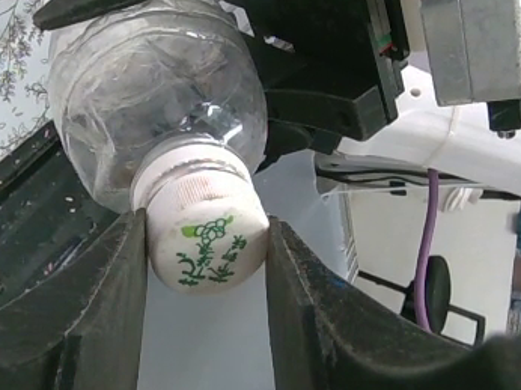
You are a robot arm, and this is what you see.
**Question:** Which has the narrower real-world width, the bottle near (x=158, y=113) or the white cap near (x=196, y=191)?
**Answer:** white cap

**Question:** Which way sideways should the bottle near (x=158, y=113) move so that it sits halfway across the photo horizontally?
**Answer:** right

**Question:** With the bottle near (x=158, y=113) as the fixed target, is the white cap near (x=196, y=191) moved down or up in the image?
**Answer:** up

